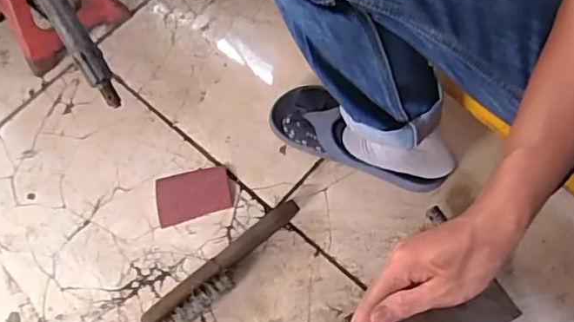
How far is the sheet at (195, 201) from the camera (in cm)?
75.4
